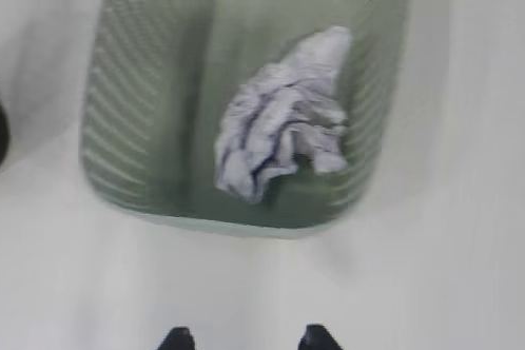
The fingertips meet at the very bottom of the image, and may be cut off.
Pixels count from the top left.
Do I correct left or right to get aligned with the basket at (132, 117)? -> Left, as far as I can tell.
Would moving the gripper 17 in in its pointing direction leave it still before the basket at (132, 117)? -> no
